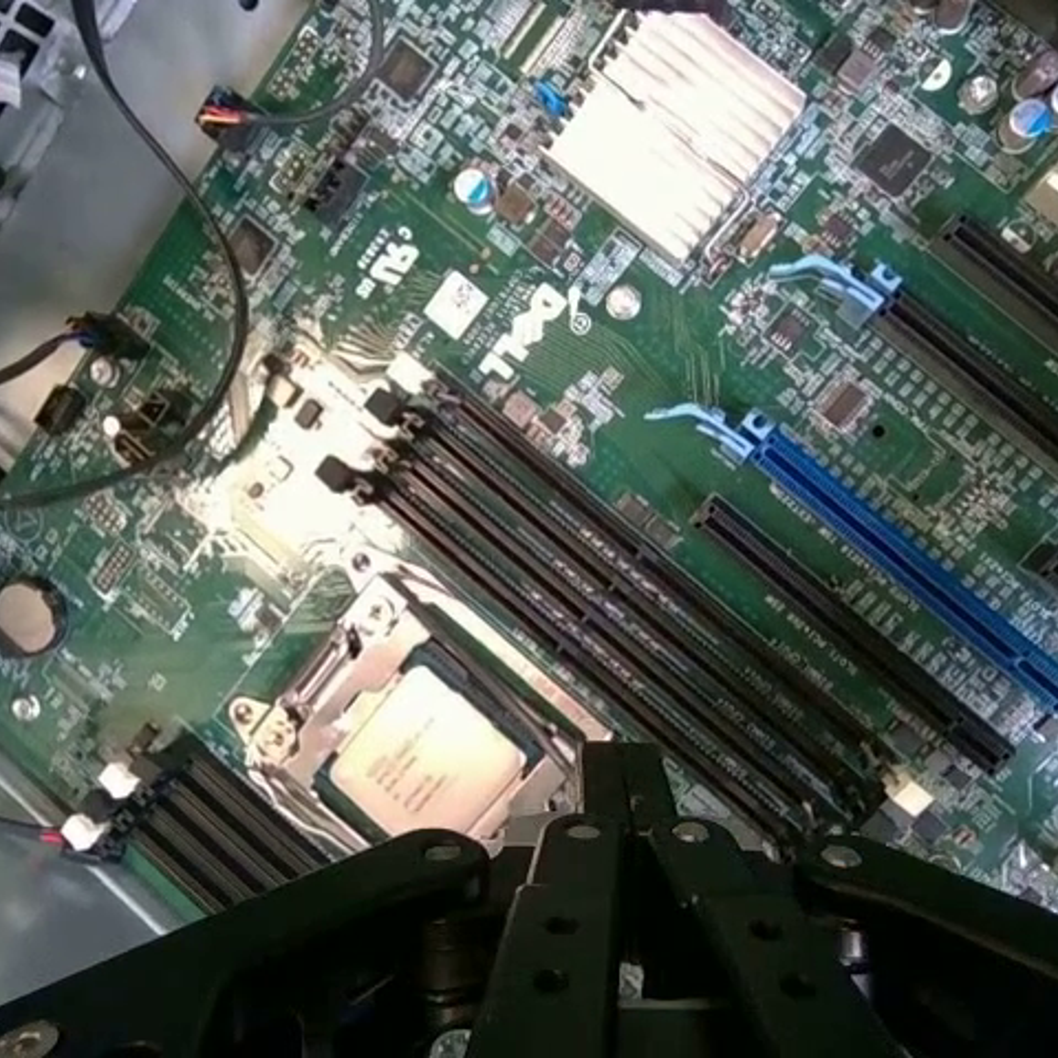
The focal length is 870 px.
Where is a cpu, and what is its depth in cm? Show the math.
Position in the image: (424, 748)
Endpoints: (375, 718), (479, 816)
Size in the image = √((479 - 375)² + (816 - 718)²) = 143 px
Actual size ≈ 3.7 cm
Distance from the camera = focal length × actual size / size in the image = 870 × 3.7 / 143 = 22.5 cm
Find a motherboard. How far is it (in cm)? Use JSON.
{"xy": [574, 472], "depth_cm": 21.4}
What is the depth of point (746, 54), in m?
0.185
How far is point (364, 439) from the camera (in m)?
0.203
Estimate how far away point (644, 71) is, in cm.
19.1
